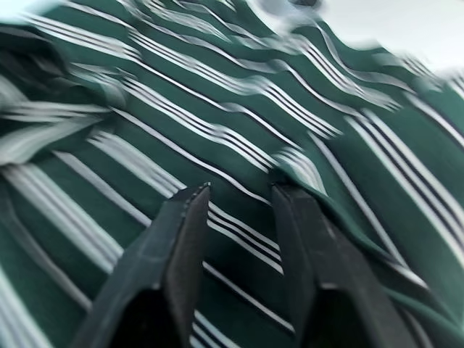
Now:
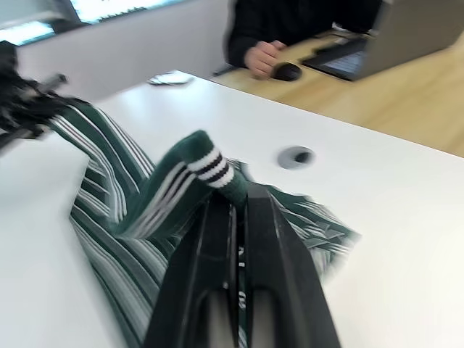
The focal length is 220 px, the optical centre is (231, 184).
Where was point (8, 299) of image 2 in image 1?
out of view
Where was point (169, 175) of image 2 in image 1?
moved
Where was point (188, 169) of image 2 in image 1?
moved
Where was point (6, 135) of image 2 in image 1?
out of view
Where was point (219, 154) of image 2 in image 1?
moved
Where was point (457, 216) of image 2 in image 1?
out of view
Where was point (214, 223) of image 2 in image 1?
on the gripper
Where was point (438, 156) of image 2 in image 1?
out of view
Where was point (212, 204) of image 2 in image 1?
on the gripper
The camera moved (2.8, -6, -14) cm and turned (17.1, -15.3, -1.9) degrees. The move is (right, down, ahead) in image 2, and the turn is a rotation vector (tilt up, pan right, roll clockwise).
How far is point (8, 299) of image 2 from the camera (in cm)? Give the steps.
Same point in image 1: out of view, so can't triangulate
Estimated depth: about 25.8 cm
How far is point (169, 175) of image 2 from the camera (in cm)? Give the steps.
Same point in image 1: it moved, so can't triangulate
Estimated depth: about 7.5 cm
